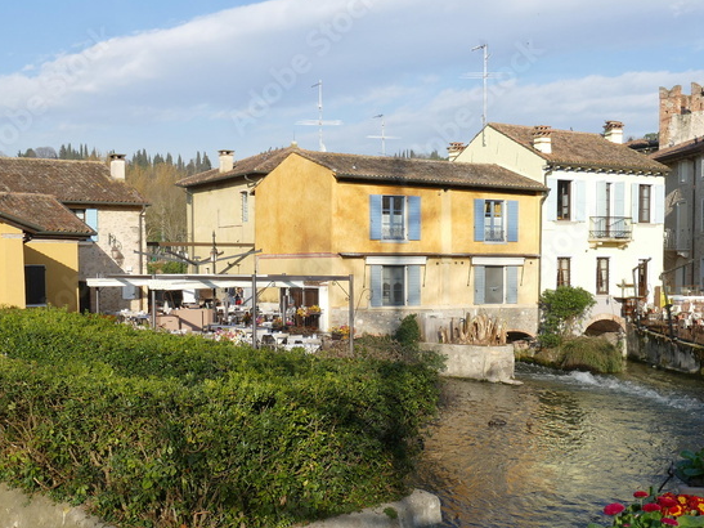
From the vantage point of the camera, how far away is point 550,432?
18.7m

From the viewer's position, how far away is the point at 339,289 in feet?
97.4

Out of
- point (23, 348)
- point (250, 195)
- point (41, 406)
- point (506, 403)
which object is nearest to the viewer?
point (41, 406)

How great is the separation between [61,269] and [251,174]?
11508mm

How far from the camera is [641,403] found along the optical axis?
22.5 m

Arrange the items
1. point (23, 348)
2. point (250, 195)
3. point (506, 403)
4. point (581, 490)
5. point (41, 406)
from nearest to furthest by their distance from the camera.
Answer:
point (41, 406), point (581, 490), point (23, 348), point (506, 403), point (250, 195)

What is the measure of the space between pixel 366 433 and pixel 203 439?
1755 mm

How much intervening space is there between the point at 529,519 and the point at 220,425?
6720 mm

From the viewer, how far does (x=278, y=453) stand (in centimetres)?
731

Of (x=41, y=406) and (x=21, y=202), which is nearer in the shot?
(x=41, y=406)

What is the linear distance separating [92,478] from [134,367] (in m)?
4.46

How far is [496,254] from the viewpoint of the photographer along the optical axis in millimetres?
32639

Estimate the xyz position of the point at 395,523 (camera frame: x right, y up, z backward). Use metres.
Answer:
(0.43, -2.56, -7.90)

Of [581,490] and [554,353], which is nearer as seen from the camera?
[581,490]

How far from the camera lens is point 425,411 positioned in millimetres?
8726

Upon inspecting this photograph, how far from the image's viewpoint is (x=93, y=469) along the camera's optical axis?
25.4 feet

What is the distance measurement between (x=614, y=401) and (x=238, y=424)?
18.1 meters

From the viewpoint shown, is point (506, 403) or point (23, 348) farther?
point (506, 403)

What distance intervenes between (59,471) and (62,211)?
69.9 feet

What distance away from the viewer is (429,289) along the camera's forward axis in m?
31.4

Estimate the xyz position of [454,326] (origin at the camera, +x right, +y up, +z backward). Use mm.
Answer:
(3882, -2361, -30514)

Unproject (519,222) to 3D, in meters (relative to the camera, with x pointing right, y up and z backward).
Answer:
(6.85, 1.69, -33.32)

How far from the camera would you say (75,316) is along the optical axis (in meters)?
17.3
